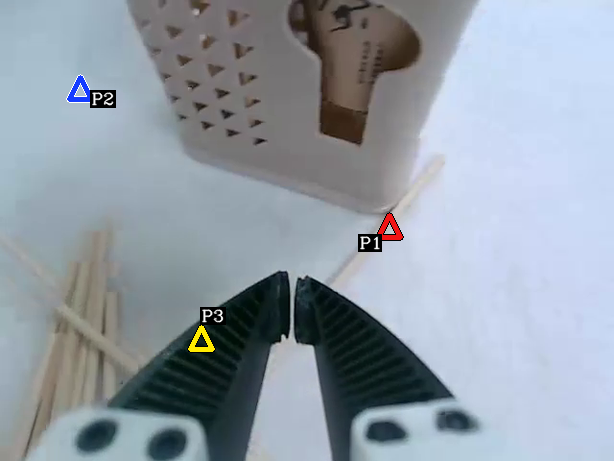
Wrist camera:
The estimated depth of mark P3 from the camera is 10.3 cm.
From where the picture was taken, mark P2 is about 29.9 cm away.
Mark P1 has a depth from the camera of 25.0 cm.
